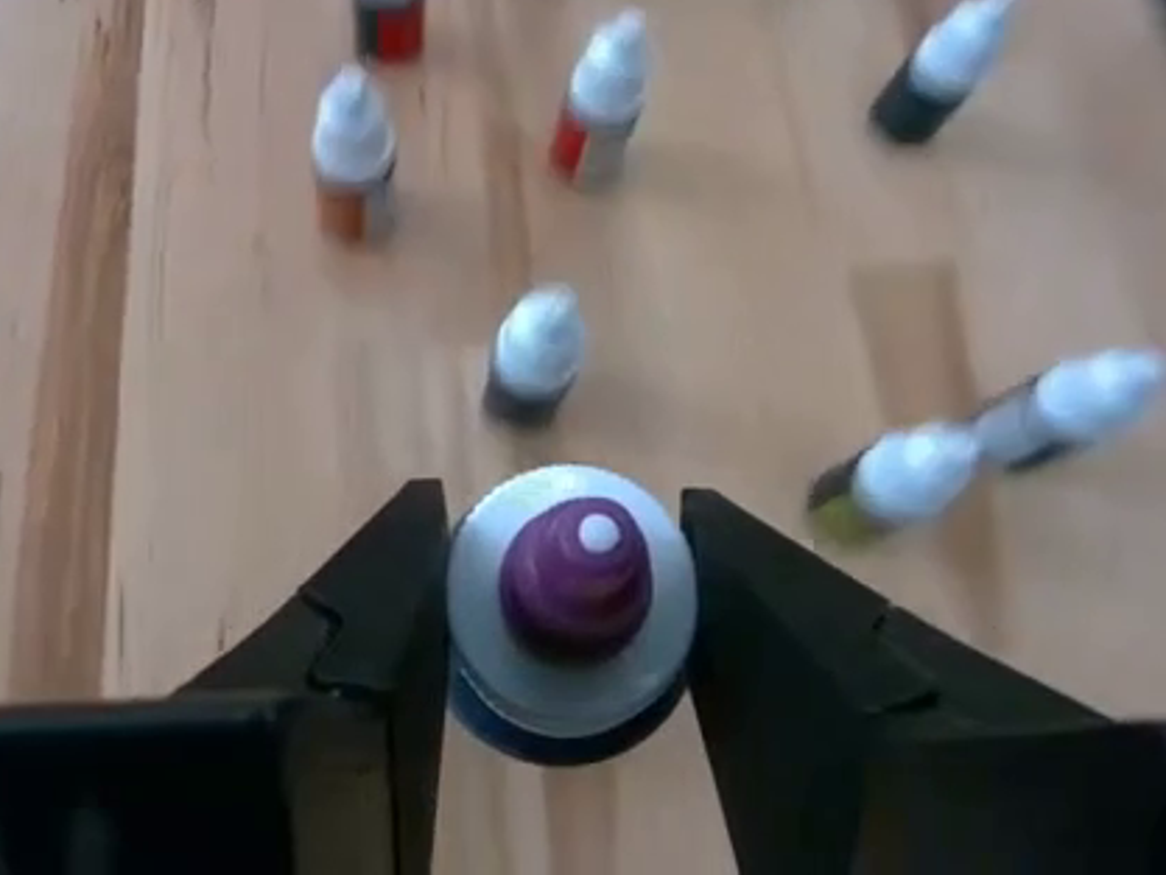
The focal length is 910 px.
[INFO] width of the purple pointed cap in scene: 0.5 in
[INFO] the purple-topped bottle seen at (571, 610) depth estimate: 3.2 in
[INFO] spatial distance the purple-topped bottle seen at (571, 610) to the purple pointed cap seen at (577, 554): 0.2 in
